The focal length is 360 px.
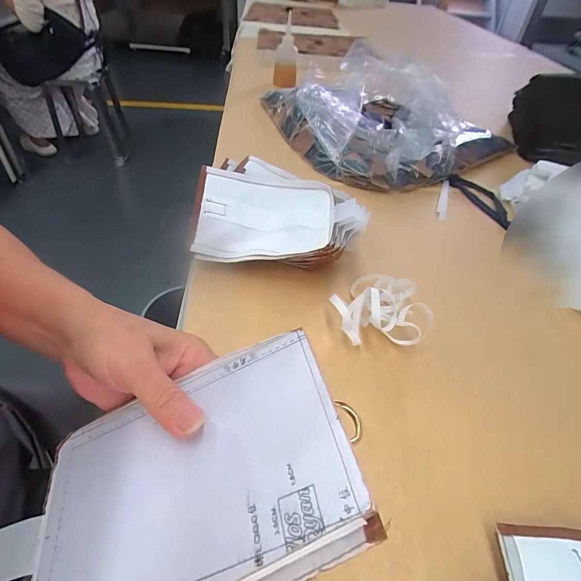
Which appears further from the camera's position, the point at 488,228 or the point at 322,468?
the point at 488,228

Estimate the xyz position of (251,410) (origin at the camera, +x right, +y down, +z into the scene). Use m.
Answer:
(-0.022, 0.068, 0.201)

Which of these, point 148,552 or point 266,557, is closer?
point 266,557

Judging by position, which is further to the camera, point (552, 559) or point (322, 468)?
point (552, 559)

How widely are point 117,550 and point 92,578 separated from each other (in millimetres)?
16

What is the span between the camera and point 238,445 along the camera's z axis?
7.53 inches

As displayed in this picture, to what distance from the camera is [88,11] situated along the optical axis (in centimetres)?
162.6

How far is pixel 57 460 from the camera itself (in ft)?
0.760

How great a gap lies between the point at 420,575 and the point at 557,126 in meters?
0.815

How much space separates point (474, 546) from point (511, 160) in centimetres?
76.3

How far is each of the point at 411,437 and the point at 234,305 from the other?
258mm

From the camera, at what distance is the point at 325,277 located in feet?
1.549

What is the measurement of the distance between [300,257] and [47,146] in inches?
87.74

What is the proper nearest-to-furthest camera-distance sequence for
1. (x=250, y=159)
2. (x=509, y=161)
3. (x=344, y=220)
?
(x=344, y=220), (x=250, y=159), (x=509, y=161)

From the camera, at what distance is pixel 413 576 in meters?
0.259

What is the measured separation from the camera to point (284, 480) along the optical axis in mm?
171

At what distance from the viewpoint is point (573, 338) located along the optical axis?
16.98 inches

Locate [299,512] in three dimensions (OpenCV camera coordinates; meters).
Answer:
(0.004, 0.100, 0.159)

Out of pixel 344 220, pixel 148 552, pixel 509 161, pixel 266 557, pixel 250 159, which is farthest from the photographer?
pixel 509 161

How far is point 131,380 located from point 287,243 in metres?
0.274

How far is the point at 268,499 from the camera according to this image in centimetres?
16.8

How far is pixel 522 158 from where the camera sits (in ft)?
2.522

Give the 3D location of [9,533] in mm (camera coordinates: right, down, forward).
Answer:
(-163, 141, 206)
